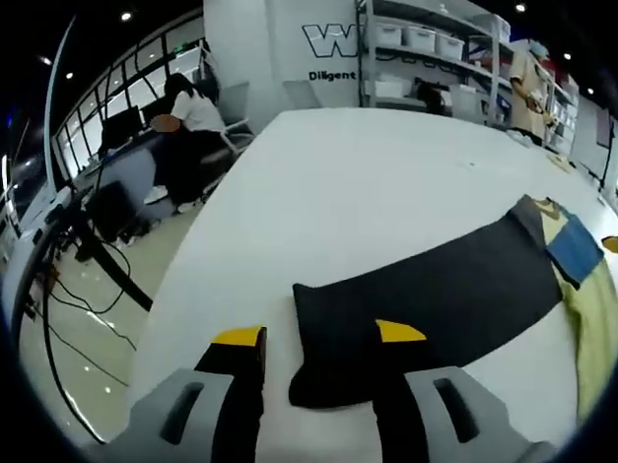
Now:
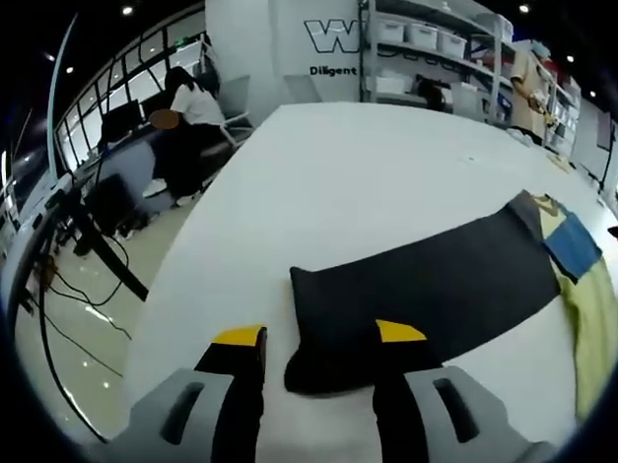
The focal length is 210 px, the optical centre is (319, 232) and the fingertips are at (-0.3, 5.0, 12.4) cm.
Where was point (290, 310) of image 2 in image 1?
[293, 328]
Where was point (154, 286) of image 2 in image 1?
[157, 296]
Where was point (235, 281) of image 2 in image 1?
[237, 296]
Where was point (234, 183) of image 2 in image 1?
[235, 192]
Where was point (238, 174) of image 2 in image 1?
[239, 183]
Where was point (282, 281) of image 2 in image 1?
[285, 298]
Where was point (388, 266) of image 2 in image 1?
[399, 276]
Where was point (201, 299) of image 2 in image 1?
[205, 313]
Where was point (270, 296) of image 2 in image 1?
[273, 312]
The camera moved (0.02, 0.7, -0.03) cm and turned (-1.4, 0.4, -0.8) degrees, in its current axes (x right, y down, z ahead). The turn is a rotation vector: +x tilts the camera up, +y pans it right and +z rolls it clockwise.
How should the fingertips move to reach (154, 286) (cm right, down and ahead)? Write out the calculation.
Same point in image 1: (157, 296)
Lens distortion: too large to triangulate
Estimated depth: about 15.5 cm
Right of the camera: about -16.4 cm
Down from the camera: about 5.4 cm
Offset = (right, down, depth) - fingertips = (-16.4, 5.4, 15.5) - (-0.3, 5.0, 12.4) = (-16.1, 0.4, 3.1) cm
Would closing now pinch that exact spot? no
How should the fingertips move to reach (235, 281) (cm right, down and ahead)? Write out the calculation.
Same point in image 1: (237, 296)
Lens distortion: small
Without the rotation = (237, 296) rotated by (1.4, -0.4, 0.8) degrees = (235, 289)
Shift in y = 289 - 281 = 8 px, too small to triangulate
Estimated depth: about 16.2 cm
Right of the camera: about -7.0 cm
Down from the camera: about 4.1 cm
Offset = (right, down, depth) - fingertips = (-7.0, 4.1, 16.2) - (-0.3, 5.0, 12.4) = (-6.7, -0.9, 3.8) cm
Would closing now pinch that exact spot? no
